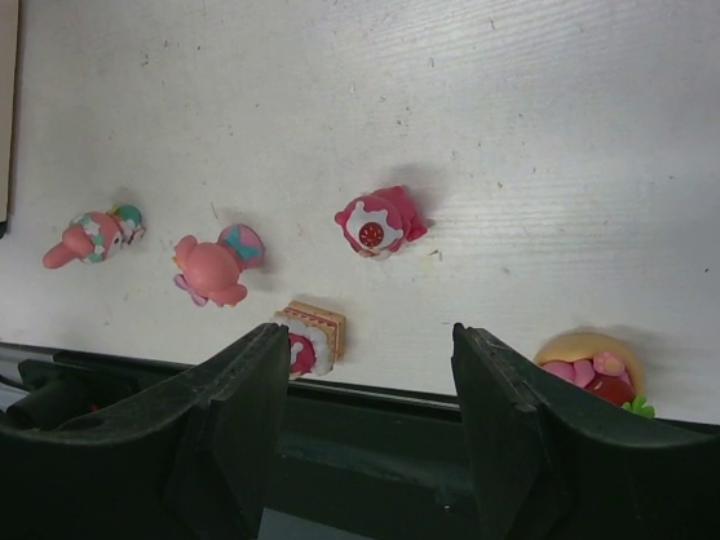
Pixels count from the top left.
Taking image rows numbered from the bottom, is the row of the strawberry cake toy located at (316, 328) minus the row of the pink figurine located at (379, 221) negative or positive?
Negative
Sorting by position in the frame with the highest in the image listed first, which of the strawberry cake toy located at (316, 328) or the pink figurine located at (379, 221) comes first?
The pink figurine
